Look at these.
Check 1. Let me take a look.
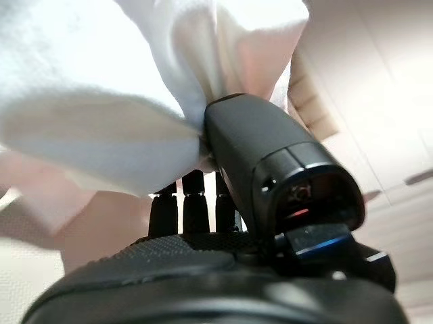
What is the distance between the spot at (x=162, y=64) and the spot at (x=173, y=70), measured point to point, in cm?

About 0.5 centimeters apart.

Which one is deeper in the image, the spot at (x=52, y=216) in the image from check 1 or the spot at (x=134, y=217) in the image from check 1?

The spot at (x=134, y=217) in the image from check 1, it's more distant.

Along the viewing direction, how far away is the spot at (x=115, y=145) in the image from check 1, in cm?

8.7 centimeters, roughly.

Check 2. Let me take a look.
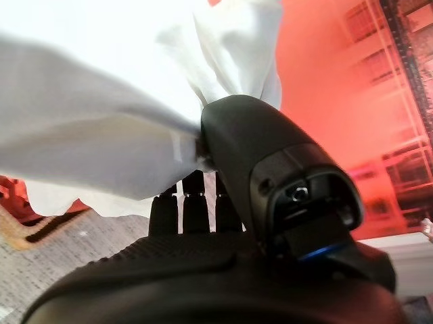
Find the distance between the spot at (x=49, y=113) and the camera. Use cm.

It's 7.9 centimeters away.

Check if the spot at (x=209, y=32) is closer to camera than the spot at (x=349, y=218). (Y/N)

N.

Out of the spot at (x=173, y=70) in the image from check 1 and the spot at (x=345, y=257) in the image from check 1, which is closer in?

The spot at (x=345, y=257) in the image from check 1, I think.

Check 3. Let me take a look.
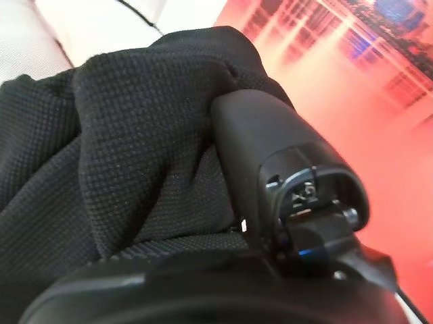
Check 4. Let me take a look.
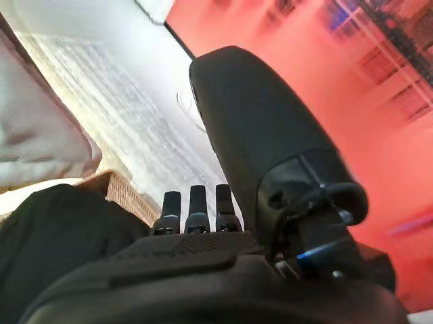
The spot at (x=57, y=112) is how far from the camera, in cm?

Somewhere near 51.8 centimeters.

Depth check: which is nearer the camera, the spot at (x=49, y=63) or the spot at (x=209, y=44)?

Looks like the spot at (x=49, y=63).

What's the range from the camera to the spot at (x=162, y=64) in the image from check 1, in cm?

Depth: 8.8 centimeters.

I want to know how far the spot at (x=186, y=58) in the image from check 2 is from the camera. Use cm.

The spot at (x=186, y=58) in the image from check 2 sits about 9.5 centimeters away.

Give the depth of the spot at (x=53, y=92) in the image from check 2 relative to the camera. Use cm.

The depth is 7.8 centimeters.

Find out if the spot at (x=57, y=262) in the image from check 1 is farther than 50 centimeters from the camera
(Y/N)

N.

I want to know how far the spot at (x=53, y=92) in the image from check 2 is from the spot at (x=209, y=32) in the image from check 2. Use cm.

Close to 7.0 centimeters.

